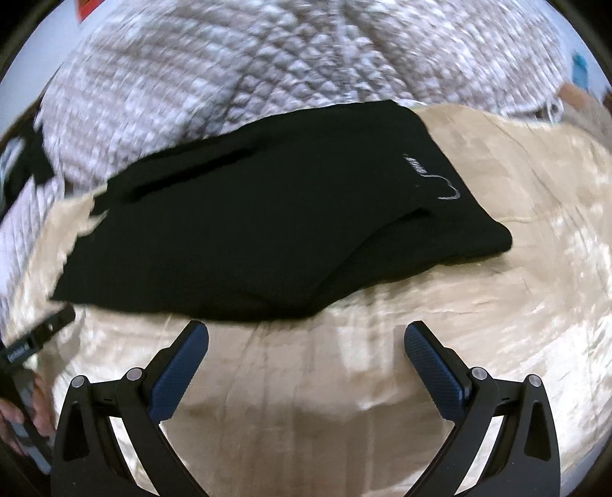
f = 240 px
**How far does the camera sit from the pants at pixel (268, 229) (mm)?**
185 millimetres.

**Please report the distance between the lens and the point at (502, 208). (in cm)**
15.4 centimetres.

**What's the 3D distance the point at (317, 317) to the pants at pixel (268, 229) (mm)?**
81 millimetres.

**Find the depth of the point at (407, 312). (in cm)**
12.6 centimetres.

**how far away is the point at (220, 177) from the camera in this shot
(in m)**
0.255 metres.

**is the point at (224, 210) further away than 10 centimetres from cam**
Yes.

